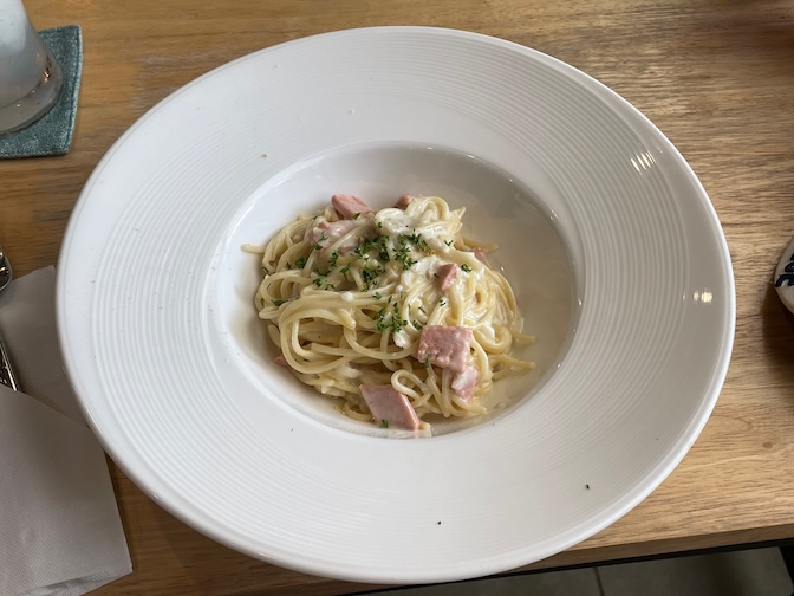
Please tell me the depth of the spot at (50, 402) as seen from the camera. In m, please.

0.443

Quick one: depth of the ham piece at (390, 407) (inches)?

17.8

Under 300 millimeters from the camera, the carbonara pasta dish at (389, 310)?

no

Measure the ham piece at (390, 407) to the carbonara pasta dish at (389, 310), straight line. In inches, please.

1.8

